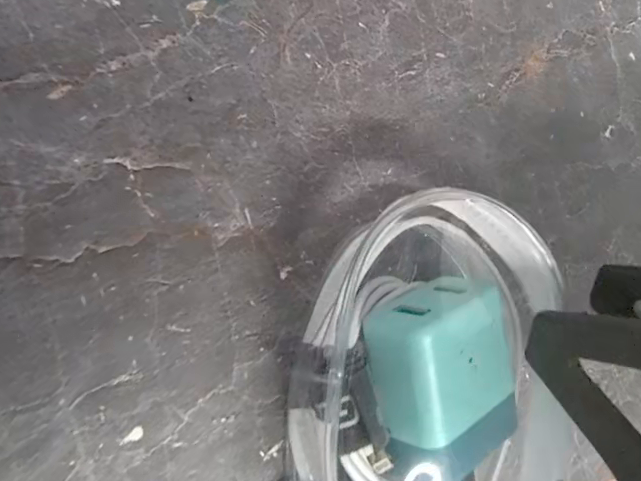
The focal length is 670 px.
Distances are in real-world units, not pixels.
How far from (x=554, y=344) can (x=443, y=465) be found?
0.04 meters

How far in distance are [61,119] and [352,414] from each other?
0.356ft

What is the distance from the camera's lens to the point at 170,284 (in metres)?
0.19

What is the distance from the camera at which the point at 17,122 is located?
174 millimetres

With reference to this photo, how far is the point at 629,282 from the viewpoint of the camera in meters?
0.22

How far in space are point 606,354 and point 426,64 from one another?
4.78 inches

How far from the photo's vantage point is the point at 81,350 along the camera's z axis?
17.9 cm

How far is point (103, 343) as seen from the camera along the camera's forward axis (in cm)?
18.2

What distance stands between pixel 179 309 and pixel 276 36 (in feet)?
0.28

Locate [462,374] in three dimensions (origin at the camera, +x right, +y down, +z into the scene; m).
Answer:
(0.041, 0.034, 0.192)

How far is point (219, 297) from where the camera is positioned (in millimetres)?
199

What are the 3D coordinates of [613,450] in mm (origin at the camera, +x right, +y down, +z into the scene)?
(79, 51, 178)

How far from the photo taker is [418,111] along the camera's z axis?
24.3 centimetres

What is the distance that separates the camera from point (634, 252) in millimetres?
307

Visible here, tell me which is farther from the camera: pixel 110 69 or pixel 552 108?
pixel 552 108

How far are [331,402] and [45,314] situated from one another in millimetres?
75

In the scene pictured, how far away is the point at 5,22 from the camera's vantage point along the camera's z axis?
174 millimetres

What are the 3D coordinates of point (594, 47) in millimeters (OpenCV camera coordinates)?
(133, -88, 306)

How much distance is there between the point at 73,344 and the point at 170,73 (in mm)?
74
